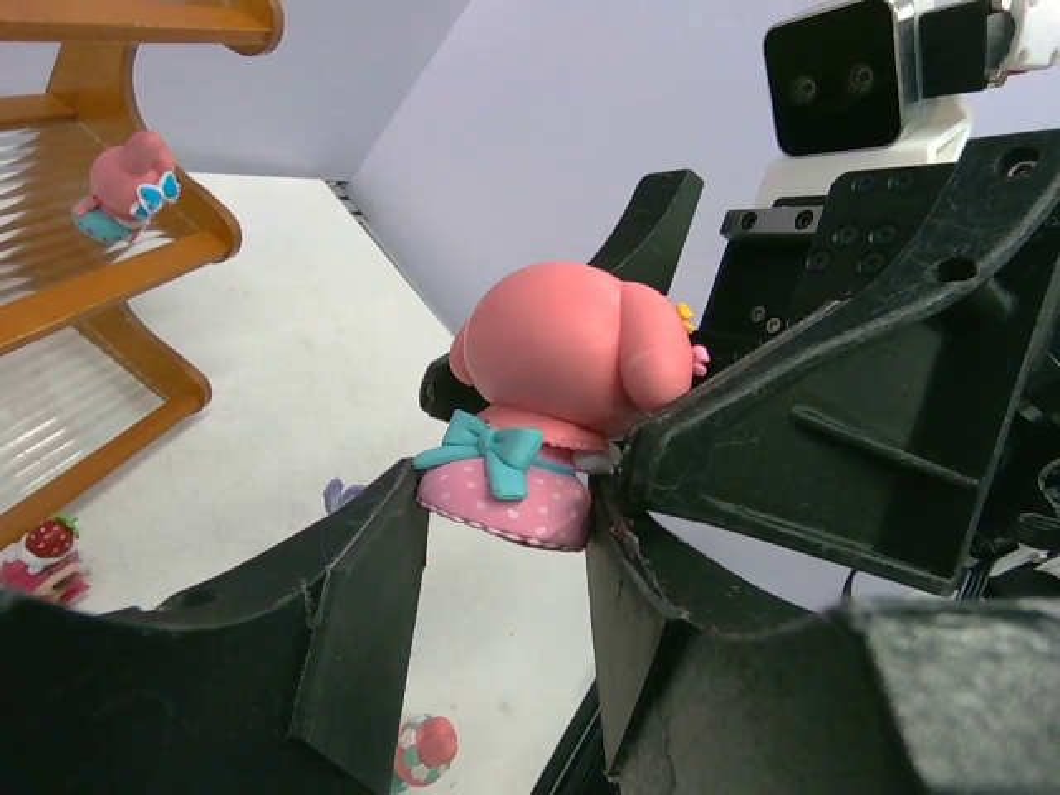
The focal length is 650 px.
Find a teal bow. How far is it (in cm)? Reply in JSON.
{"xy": [509, 451], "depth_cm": 11.8}
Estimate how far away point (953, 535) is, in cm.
13.5
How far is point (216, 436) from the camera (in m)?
0.531
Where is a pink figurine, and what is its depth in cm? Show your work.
Location: (575, 351)
Edges: (510, 540), (610, 274)
Apparent size = sqrt((610 - 510)^2 + (540 - 274)^2) = 284 px
Physical size: about 5.5 cm
Distance = focal length * physical size / apparent size = 650 * 5.5 / 284 = 12.6 cm
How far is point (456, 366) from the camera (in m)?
0.149
